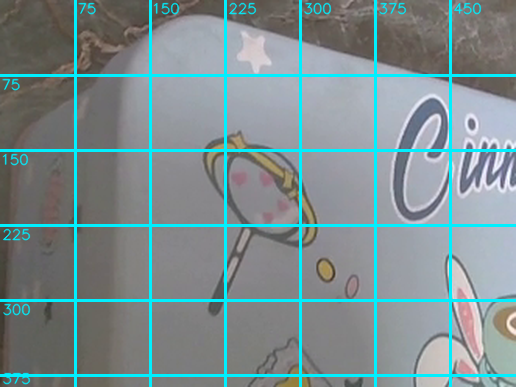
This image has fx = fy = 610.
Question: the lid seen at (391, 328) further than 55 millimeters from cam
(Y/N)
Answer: Y

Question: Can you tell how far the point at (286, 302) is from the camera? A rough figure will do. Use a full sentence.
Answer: In this image, the depth of the point at (286, 302) is roughly 91 millimeters.

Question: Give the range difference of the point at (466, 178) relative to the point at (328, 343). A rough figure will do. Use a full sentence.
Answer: Depth-wise, the point at (466, 178) exceeds the point at (328, 343) by 21 millimeters.

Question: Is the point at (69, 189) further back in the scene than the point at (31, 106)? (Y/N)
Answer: N

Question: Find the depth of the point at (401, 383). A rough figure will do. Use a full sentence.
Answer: The distance between the lens and the point at (401, 383) is 104 millimeters.

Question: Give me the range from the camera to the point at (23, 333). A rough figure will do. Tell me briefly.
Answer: The point at (23, 333) sits 120 millimeters from the camera.

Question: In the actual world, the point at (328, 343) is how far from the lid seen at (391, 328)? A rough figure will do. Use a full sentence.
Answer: The vector from the point at (328, 343) to the lid seen at (391, 328) has a length of 14 millimeters.

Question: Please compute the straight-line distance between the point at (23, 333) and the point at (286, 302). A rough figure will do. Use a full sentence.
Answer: Going straight from the point at (23, 333) to the point at (286, 302) covers 59 millimeters.

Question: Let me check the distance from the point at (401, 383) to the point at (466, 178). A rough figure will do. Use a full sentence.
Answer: Taking depth into account, the point at (401, 383) and the point at (466, 178) are 40 millimeters apart.

